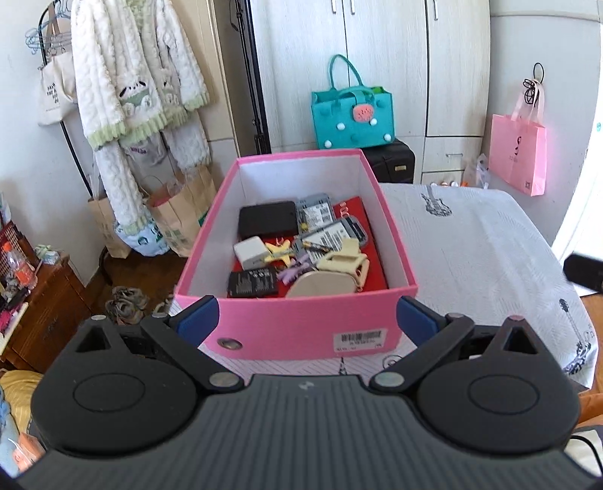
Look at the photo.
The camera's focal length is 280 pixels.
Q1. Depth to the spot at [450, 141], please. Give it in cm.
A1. Approx. 116.8 cm.

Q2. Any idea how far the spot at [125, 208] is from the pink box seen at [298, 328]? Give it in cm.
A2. Approx. 84.6 cm.

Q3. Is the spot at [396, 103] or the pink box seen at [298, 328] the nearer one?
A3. The pink box seen at [298, 328].

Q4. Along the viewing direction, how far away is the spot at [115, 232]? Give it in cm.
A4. Approx. 113.0 cm.

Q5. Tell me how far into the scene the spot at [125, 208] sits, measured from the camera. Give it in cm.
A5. Approx. 80.7 cm.

